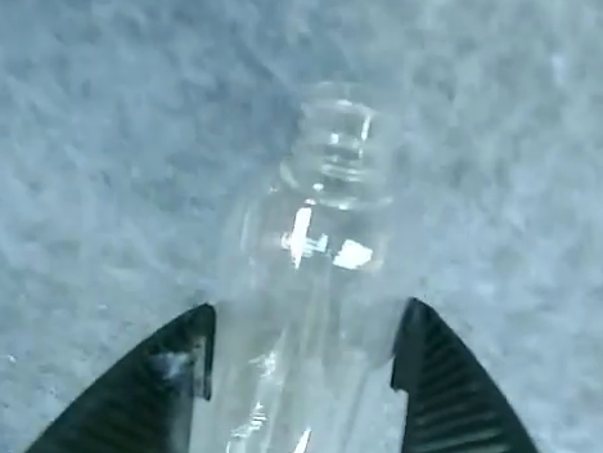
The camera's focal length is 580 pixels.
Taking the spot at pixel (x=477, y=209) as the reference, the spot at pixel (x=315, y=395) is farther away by 2.6 cm.
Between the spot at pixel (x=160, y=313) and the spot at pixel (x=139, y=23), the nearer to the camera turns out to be the spot at pixel (x=139, y=23).
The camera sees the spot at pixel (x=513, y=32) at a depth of 11.2 cm.
